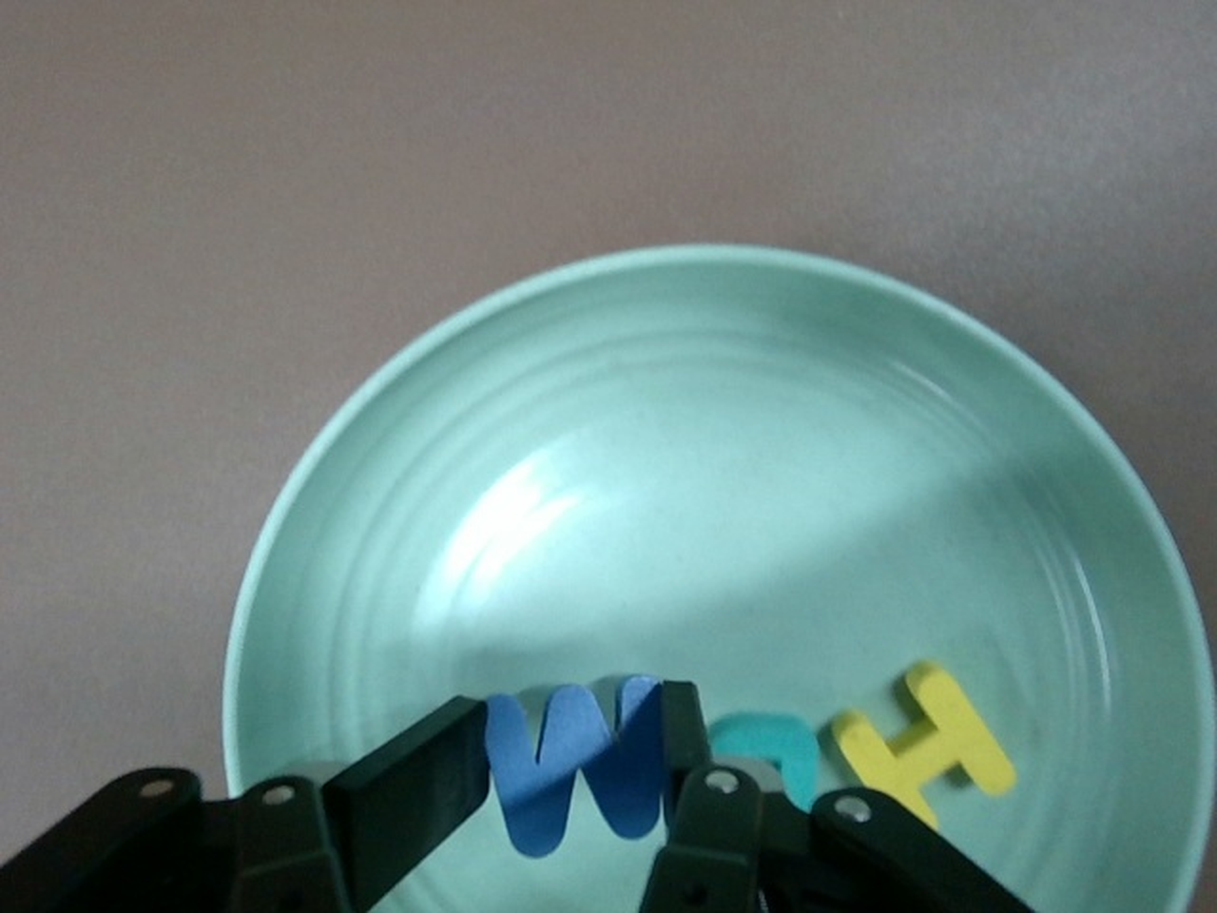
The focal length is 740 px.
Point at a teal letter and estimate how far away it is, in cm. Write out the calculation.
Pixel: (771, 748)
Edges: (725, 715), (819, 773)
Apparent span = sqrt((819 - 725)^2 + (773 - 715)^2) = 110 px
Actual span: about 2.4 cm
Depth = focal length * actual span / apparent span = 740 * 2.4 / 110 = 16.1 cm
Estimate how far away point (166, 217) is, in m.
0.18
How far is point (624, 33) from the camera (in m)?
0.17
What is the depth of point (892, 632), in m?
0.17
